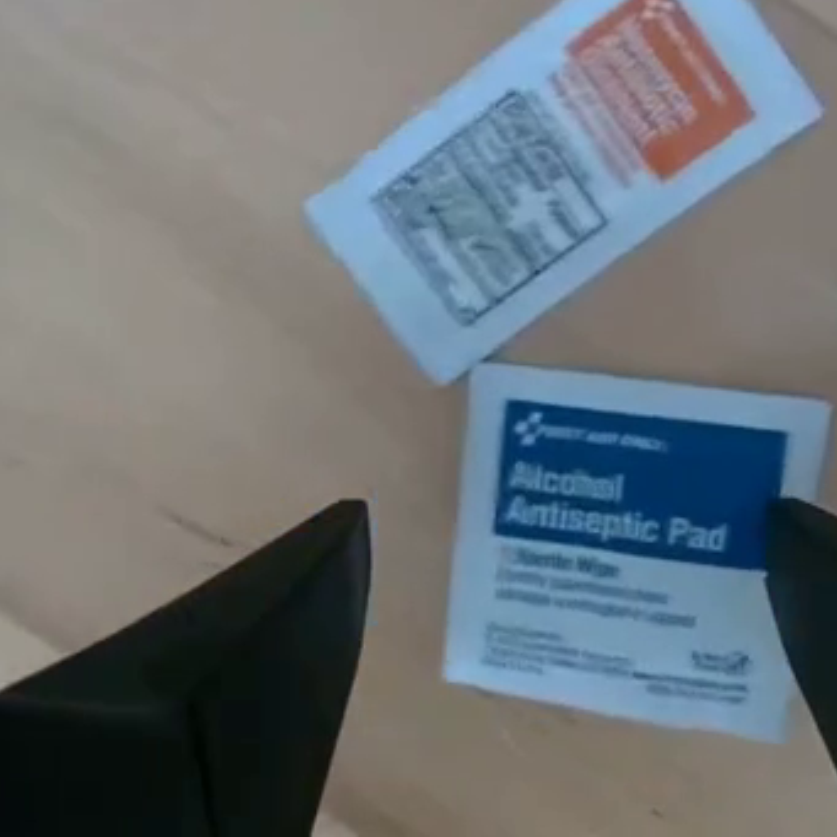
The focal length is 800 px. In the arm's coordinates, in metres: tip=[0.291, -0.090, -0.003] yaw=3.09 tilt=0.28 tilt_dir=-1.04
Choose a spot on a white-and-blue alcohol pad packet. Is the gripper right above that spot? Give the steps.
White-and-blue alcohol pad packet: pixel (632, 555)
Going straight down, the gripper lands at: (578, 528)
Offset right in the image ≈ 0.007 m
Offset up in the image ≈ -0.004 m
Image right, in the arm's axes = (cos(yaw), sin(yaw)) = (cos(3.09), sin(3.09)) = (-0.999, 0.052)
Image up, in the arm's axes = (-sin(yaw), cos(yaw)) = (-0.052, -0.999)
Move = offset right × image right + offset up × image up = 0.007 × (-0.999, 0.052) + (-0.004) × (-0.052, -0.999) = (-0.007, 0.004) m
New position = tip + move = (0.291, -0.090) + (-0.007, 0.004) = (0.284, -0.086) m
Length of the move = √((-0.007)² + 0.004²) = 0.008 m
Lined up (within 0.02 m)? 0.008 < 0.02, so yes
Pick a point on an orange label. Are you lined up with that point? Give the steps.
Orange label: pixel (659, 77)
Going straight down, the gripper lands at: (578, 528)
Offset right in the image ≈ 0.011 m
Offset up in the image ≈ 0.063 m
Image right, in the arm's axes = (cos(yaw), sin(yaw)) = (cos(3.09), sin(3.09)) = (-0.999, 0.052)
Image up, in the arm's axes = (-sin(yaw), cos(yaw)) = (-0.052, -0.999)
Move = offset right × image right + offset up × image up = 0.011 × (-0.999, 0.052) + 0.063 × (-0.052, -0.999) = (-0.014, -0.062) m
New position = tip + move = (0.291, -0.090) + (-0.014, -0.062) = (0.277, -0.152) m
Length of the move = √((-0.014)² + (-0.062)²) = 0.064 m
Lined up (within 0.02 m)? 0.064 ≥ 0.02, so no
